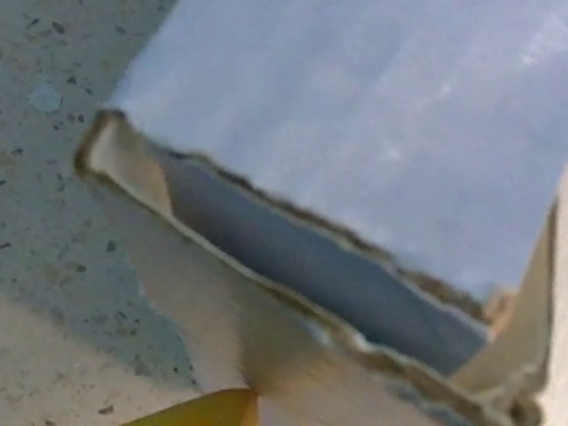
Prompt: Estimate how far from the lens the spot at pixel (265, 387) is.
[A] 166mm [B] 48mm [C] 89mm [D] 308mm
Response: C

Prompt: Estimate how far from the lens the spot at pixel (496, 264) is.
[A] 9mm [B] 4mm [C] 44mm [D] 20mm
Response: C

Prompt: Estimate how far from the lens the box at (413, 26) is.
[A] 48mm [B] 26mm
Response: A

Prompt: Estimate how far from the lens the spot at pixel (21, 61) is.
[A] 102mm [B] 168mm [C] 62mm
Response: B

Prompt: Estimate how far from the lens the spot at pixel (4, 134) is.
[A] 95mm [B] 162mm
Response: B

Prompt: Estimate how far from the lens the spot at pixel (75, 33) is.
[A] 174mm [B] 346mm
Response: A

